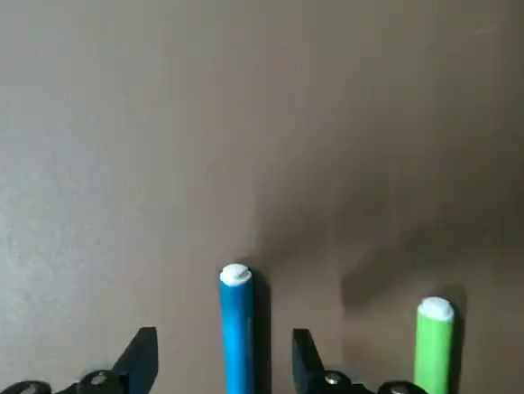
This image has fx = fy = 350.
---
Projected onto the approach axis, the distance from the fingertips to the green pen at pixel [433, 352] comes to one centimetre.
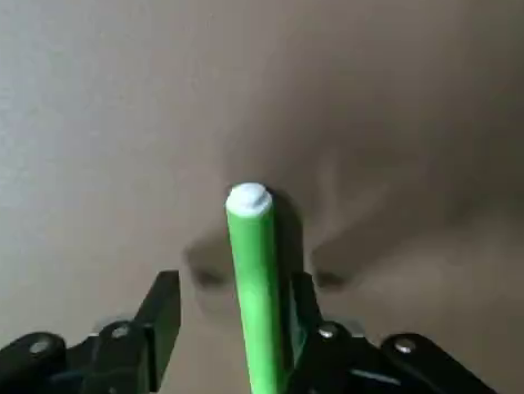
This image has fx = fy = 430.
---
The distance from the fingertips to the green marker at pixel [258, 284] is one centimetre.
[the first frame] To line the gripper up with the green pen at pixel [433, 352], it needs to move ten centimetres to the right.
